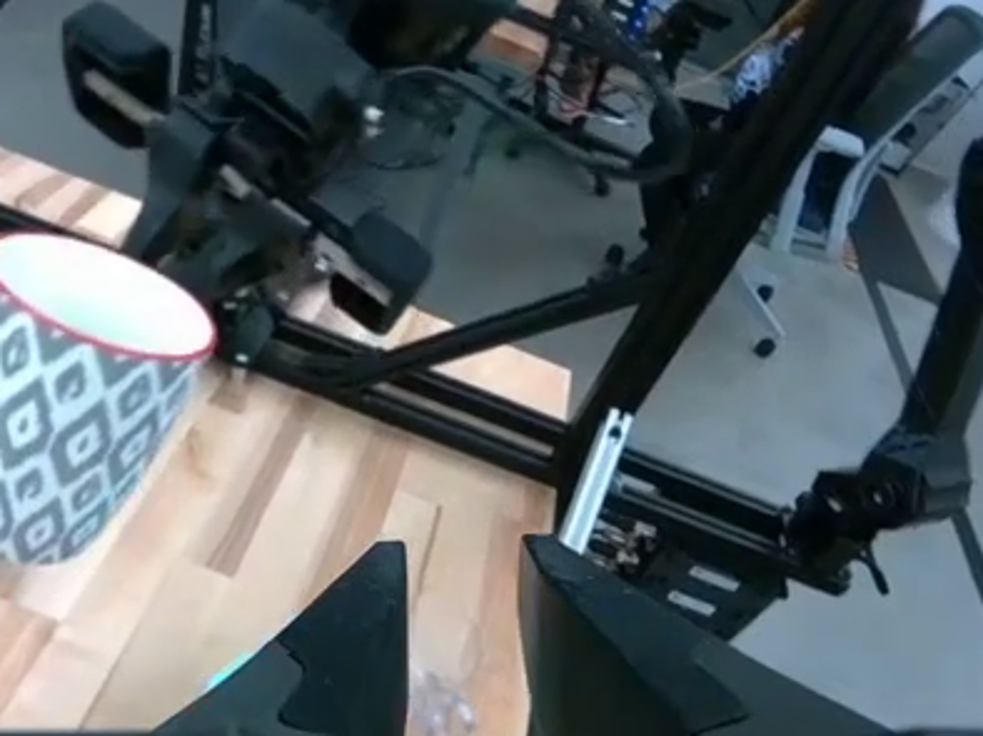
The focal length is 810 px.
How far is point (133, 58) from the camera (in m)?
0.350
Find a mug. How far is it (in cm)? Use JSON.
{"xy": [66, 400], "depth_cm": 27.2}
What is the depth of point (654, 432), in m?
2.098
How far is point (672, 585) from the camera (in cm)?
77.4
